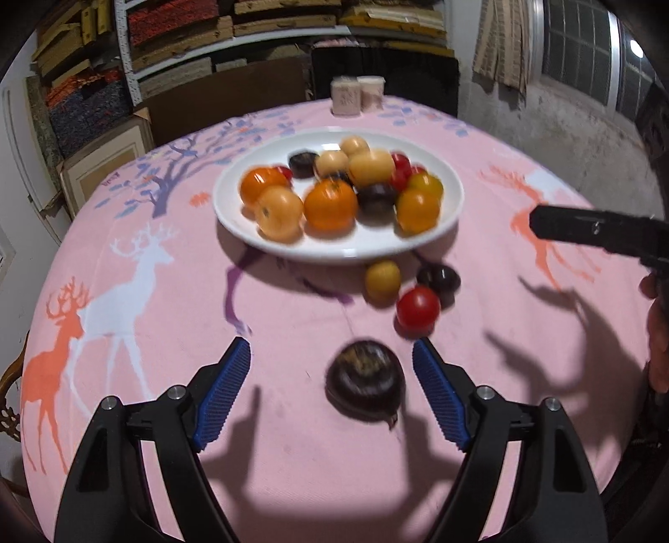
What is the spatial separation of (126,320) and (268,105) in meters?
1.326

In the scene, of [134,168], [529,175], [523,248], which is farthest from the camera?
[134,168]

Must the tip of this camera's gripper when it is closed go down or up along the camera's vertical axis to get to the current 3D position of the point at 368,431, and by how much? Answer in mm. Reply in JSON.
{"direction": "down", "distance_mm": 53}

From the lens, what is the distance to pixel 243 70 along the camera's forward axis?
3.056 feet

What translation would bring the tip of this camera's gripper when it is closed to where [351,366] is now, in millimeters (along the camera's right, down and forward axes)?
(12, 15, 3)

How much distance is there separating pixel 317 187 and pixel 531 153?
1.604 metres

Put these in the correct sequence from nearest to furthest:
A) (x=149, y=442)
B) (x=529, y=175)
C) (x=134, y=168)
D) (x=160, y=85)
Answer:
1. (x=149, y=442)
2. (x=529, y=175)
3. (x=134, y=168)
4. (x=160, y=85)

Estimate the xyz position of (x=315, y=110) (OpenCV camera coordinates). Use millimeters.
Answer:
(-36, -405, 537)

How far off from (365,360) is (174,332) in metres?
0.143

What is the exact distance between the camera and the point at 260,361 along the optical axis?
6.13 inches

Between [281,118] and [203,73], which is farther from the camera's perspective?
[203,73]

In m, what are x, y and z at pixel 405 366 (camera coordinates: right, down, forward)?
(0.047, 0.057, 0.148)

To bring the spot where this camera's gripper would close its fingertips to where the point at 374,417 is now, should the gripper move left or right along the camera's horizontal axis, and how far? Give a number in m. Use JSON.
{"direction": "right", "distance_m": 0.025}

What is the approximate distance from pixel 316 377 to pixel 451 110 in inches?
75.12

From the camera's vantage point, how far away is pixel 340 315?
176 mm

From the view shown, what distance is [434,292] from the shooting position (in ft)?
0.545

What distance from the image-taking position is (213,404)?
0.072m

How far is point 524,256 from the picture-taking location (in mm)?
203

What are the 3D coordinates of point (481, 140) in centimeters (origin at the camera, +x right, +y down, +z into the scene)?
(29.6, -26.3, 39.0)

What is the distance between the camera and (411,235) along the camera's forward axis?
21.4cm

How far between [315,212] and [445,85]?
174.5cm

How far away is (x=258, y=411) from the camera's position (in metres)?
0.134

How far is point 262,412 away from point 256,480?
4.4 cm

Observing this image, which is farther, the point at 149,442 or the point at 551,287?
the point at 551,287

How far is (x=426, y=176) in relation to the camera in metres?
0.217

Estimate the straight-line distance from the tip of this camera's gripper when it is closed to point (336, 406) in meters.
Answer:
0.042

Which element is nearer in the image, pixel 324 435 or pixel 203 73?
pixel 324 435
